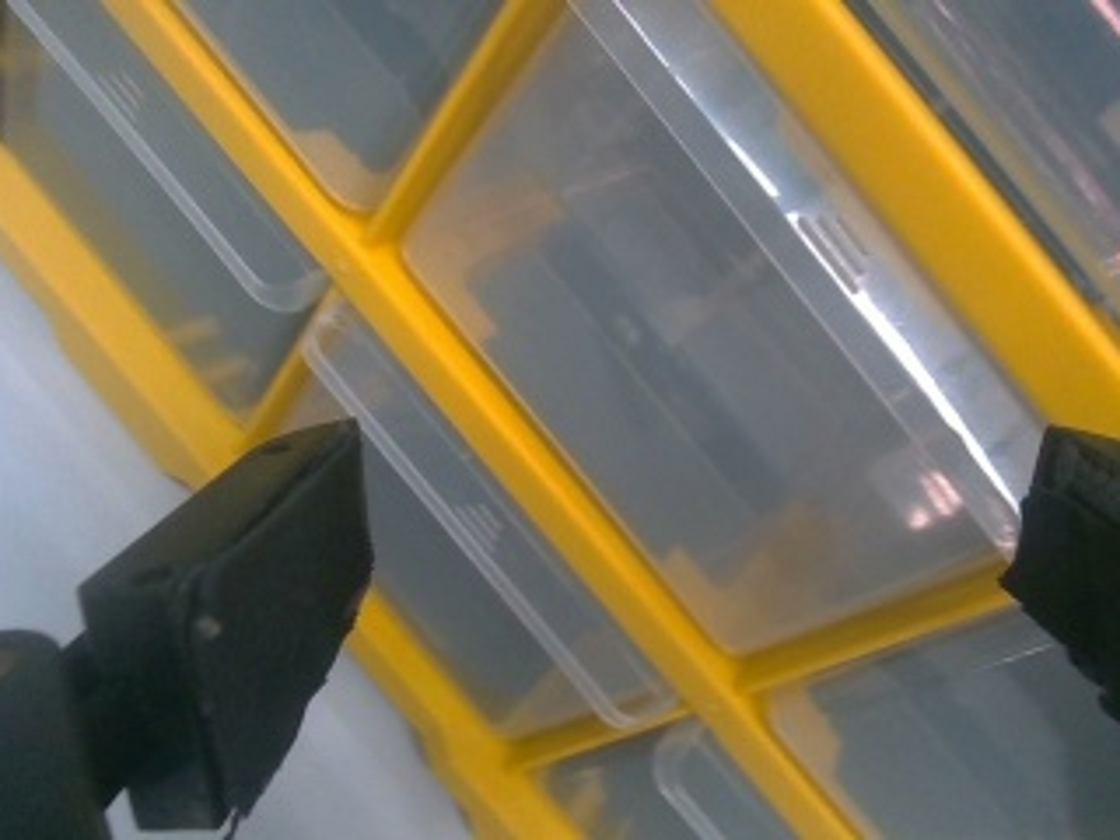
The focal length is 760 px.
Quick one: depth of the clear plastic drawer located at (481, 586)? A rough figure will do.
0.19 m
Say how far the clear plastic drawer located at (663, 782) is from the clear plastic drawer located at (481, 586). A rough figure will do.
0.06 m
